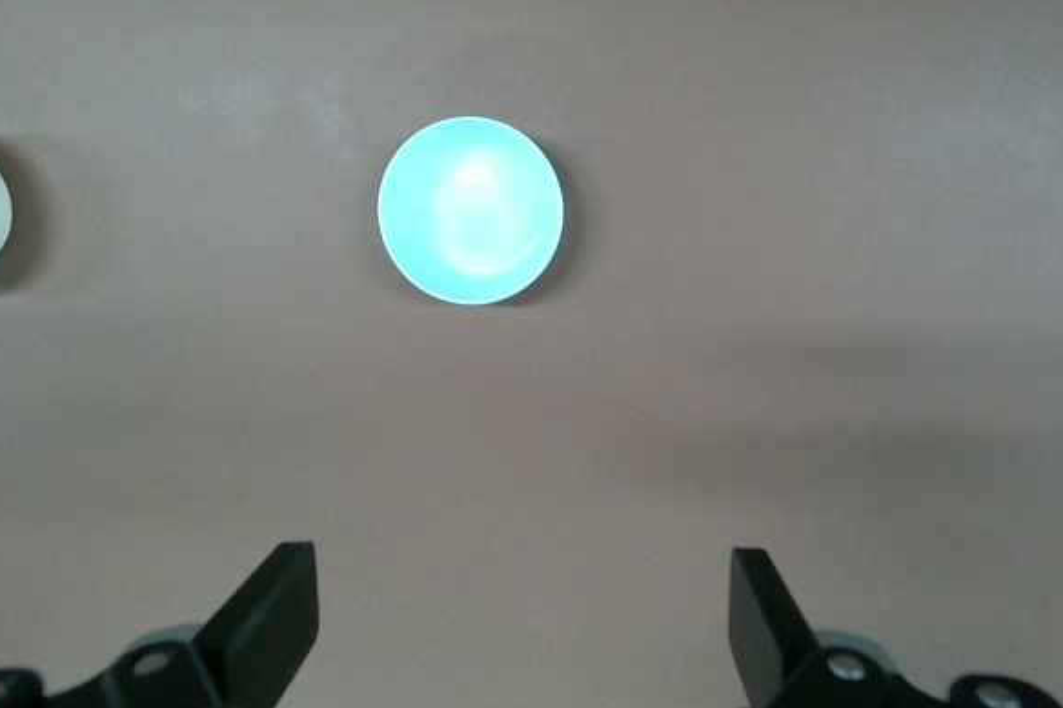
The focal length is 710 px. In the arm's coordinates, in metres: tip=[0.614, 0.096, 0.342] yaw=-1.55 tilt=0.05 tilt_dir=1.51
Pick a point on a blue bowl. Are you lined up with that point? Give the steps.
Blue bowl: at (472, 212)
Spot straight below the gripper: (582, 337)
Gap right in the picture ≈ -0.075 m
Gap up in the picture ≈ 0.090 m
Picture right, in the arm's axes = (cos(yaw), sin(yaw)) = (cos(-1.55), sin(-1.55)) = (0.021, -1.000)
Picture up, in the arm's axes = (-sin(yaw), cos(yaw)) = (1.000, 0.021)
Move = gap right * picture right + gap up * picture up = -0.075 * (0.021, -1.000) + 0.090 * (1.000, 0.021) = (0.088, 0.077) m
New position = tip + move = (0.614, 0.096) + (0.088, 0.077) = (0.702, 0.173) m
Length of the move = sqrt(0.088^2 + 0.077^2) = 0.117 m
Lined up (within 0.02 m)? 0.117 >= 0.02, so no
